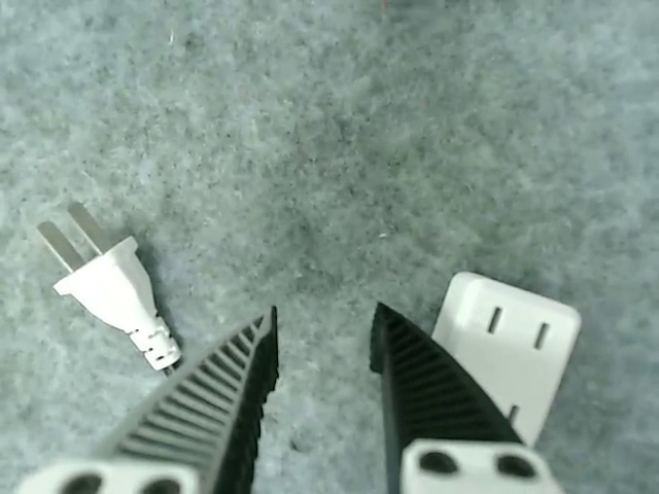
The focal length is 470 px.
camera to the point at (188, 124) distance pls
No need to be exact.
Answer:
The camera is 0.13 metres from the point at (188, 124).
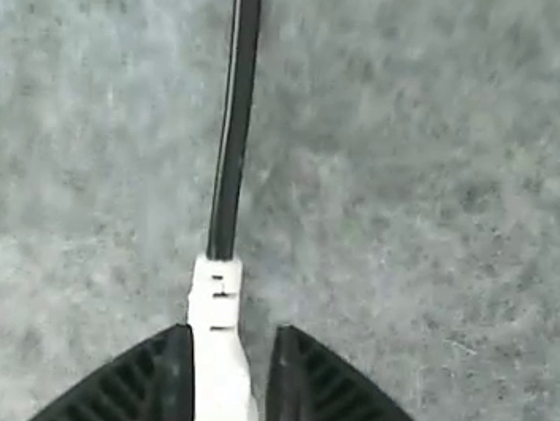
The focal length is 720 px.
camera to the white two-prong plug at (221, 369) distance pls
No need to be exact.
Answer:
The camera is 0.15 metres from the white two-prong plug at (221, 369).
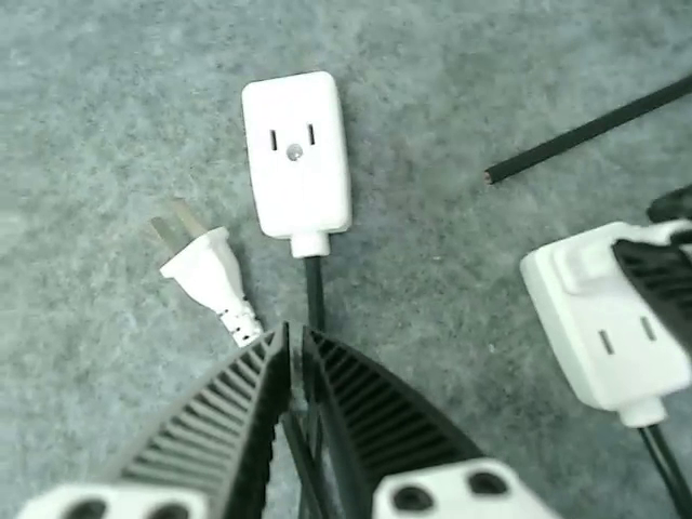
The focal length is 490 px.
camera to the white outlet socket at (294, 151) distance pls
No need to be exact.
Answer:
The camera is 0.14 metres from the white outlet socket at (294, 151).
